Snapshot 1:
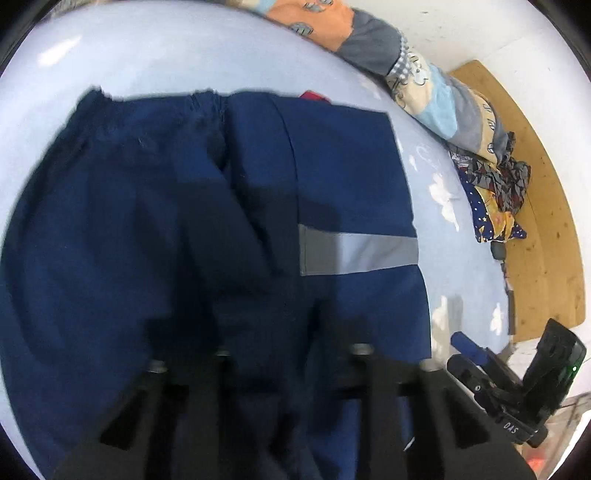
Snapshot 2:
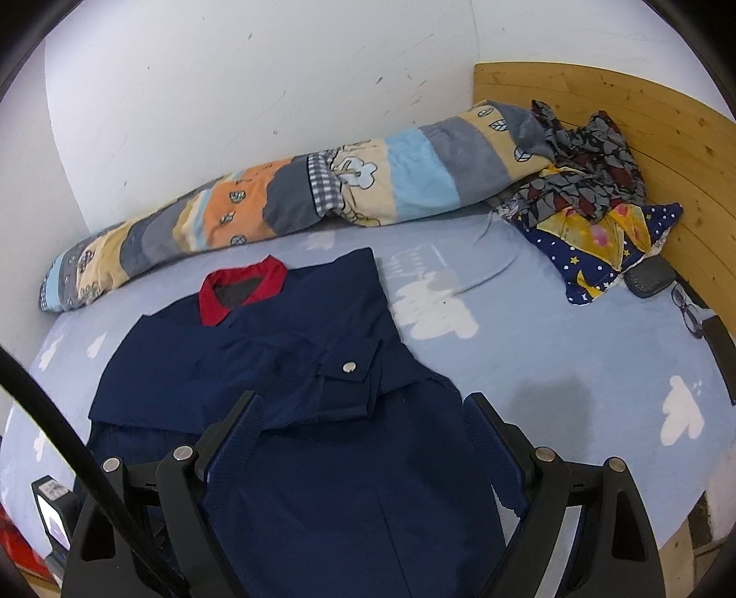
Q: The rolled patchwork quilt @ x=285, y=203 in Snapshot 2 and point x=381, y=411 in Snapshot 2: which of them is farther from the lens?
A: rolled patchwork quilt @ x=285, y=203 in Snapshot 2
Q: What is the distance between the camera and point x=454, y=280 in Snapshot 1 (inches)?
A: 12.7
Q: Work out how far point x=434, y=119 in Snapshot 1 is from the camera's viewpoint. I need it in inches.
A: 18.4
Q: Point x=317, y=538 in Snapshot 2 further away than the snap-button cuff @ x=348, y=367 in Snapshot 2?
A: No.
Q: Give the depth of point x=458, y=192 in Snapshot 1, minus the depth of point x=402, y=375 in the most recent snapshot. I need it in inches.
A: 7.7
